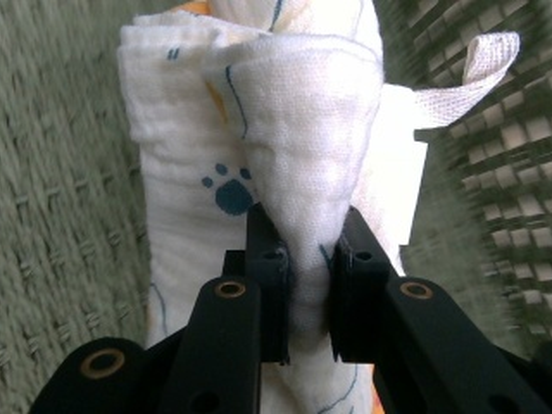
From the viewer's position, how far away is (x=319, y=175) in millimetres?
82

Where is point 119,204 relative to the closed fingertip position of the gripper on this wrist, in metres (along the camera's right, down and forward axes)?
(-0.067, -0.009, 0.028)

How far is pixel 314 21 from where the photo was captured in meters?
0.089

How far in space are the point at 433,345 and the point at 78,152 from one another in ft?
0.446

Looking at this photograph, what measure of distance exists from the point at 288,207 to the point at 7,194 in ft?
0.365

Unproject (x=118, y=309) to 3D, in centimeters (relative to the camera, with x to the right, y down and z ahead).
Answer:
(-5.9, 3.8, 13.8)

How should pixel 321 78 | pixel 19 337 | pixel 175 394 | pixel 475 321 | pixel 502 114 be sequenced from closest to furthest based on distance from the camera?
1. pixel 175 394
2. pixel 321 78
3. pixel 19 337
4. pixel 502 114
5. pixel 475 321

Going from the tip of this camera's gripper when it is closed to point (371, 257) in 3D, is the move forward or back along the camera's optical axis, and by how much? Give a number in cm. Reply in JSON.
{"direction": "back", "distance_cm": 3.6}

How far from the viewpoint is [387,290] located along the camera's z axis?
0.240ft

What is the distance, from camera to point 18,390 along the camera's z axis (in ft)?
0.417

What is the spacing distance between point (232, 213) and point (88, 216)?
6.8 cm

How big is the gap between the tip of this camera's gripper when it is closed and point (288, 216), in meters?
0.030

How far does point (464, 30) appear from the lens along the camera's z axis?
0.152m

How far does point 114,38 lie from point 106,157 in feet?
0.161

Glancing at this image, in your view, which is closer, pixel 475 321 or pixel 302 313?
pixel 302 313

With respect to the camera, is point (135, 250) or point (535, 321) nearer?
point (135, 250)

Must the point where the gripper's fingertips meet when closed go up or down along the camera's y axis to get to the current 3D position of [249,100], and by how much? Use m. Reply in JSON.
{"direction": "up", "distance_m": 0.030}

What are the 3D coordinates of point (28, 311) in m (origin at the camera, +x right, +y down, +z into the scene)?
(-0.088, 0.037, 0.130)

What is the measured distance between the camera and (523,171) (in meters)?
0.151

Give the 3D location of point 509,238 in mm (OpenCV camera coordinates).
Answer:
(103, 14, 167)

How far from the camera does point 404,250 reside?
168mm

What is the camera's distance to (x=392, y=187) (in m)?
0.115

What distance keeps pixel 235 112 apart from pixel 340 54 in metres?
0.026

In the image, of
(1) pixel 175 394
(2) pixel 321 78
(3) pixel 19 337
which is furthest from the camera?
(3) pixel 19 337

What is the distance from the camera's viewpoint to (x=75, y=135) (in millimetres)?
141

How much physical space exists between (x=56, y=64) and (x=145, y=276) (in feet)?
0.292

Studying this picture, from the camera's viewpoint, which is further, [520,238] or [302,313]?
[520,238]
